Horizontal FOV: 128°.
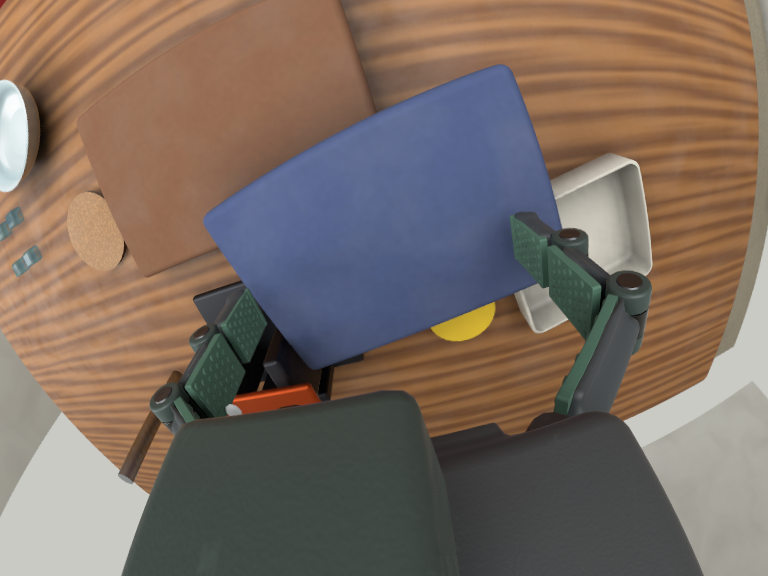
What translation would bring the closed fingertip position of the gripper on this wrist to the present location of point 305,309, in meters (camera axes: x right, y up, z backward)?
(-0.046, -0.021, -0.035)

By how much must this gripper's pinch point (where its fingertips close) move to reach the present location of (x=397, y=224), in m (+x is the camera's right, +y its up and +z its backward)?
(0.009, 0.025, -0.007)

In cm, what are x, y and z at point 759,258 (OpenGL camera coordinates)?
(227.4, 17.9, -117.9)

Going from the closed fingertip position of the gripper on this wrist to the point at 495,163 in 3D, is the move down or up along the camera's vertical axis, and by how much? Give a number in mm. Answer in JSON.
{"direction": "up", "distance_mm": 56}

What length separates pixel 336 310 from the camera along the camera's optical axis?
8.15 inches

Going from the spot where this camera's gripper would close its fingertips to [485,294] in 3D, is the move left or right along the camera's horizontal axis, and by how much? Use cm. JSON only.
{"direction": "right", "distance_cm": 6.3}

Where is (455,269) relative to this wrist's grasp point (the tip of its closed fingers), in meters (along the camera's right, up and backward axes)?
(0.043, 0.003, -0.021)

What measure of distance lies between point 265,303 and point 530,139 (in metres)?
0.179

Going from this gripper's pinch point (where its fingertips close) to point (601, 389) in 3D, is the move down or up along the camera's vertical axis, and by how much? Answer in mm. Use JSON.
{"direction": "down", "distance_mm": 33}

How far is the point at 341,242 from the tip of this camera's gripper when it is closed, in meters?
0.030

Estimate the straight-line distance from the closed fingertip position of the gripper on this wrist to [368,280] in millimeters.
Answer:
26

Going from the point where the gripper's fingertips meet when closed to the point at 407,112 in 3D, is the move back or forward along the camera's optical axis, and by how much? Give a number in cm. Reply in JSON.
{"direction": "back", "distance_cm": 2.2}

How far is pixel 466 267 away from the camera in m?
0.192

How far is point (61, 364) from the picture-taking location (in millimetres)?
328

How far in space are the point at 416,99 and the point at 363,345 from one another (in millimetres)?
150

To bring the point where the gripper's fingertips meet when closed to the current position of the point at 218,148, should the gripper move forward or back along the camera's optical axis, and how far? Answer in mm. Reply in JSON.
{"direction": "forward", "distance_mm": 21}

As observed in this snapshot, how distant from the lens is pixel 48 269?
258mm

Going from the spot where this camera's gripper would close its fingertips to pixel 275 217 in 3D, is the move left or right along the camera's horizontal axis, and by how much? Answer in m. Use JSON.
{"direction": "left", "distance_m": 0.056}

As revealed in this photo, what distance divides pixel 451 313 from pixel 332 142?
0.397ft

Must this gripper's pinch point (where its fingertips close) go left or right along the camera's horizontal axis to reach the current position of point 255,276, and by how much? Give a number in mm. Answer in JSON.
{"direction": "left", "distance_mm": 74}
